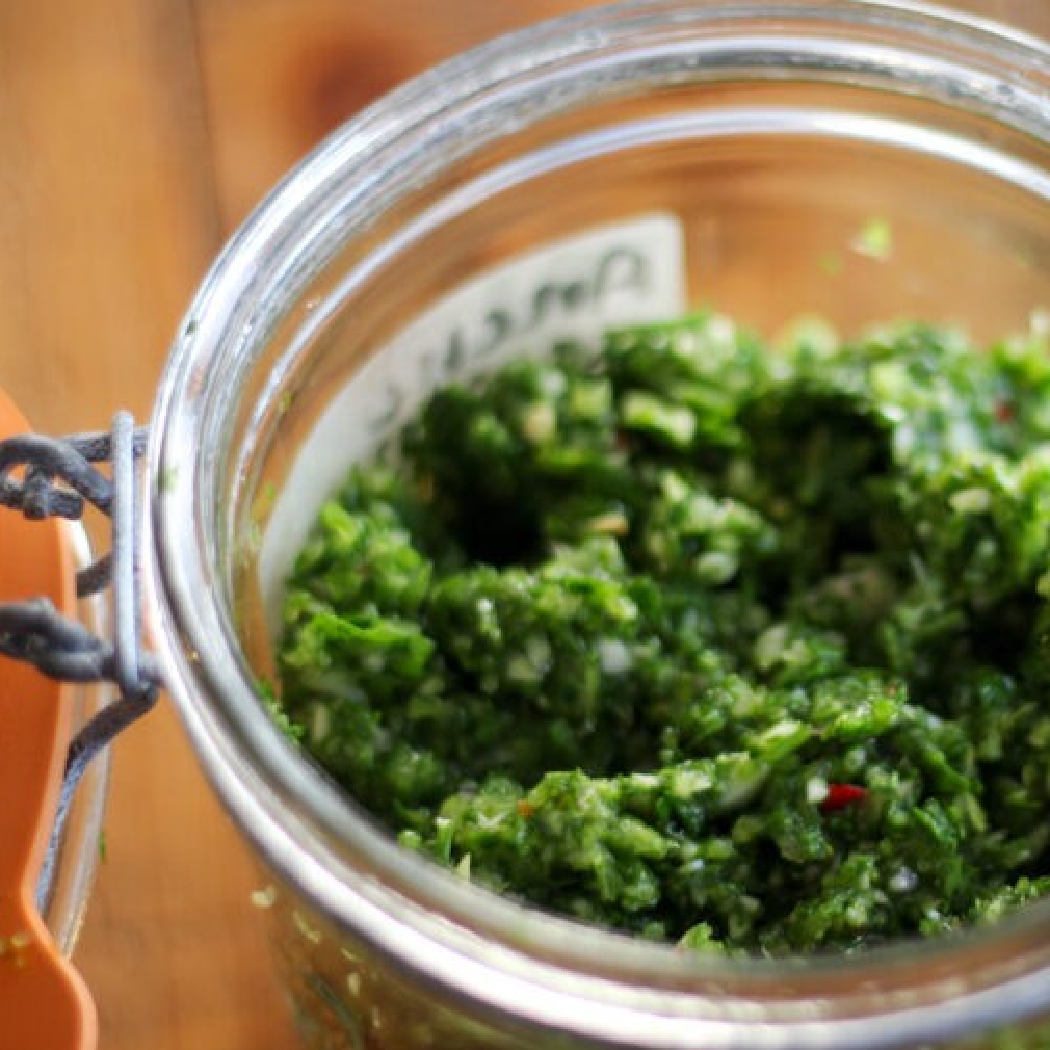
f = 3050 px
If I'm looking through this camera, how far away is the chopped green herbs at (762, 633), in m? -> 0.25 m.
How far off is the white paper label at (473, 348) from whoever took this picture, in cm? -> 26 cm.
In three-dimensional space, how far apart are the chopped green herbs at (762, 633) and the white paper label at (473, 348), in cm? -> 4 cm.
